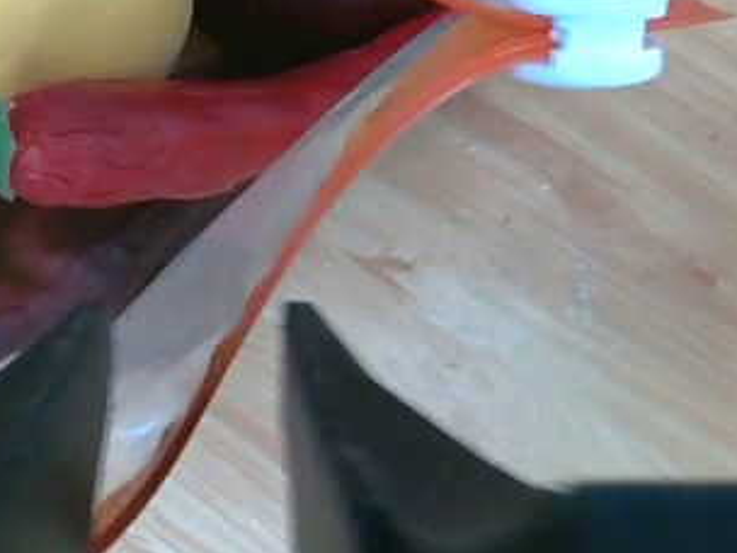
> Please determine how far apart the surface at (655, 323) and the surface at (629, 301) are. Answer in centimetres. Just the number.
1.2
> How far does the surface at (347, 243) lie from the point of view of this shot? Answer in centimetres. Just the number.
34.3
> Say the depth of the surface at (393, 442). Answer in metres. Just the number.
0.093
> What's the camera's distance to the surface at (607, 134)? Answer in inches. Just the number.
13.6
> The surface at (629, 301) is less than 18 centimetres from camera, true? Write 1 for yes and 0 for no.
0
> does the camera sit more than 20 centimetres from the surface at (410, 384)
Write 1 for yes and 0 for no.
1
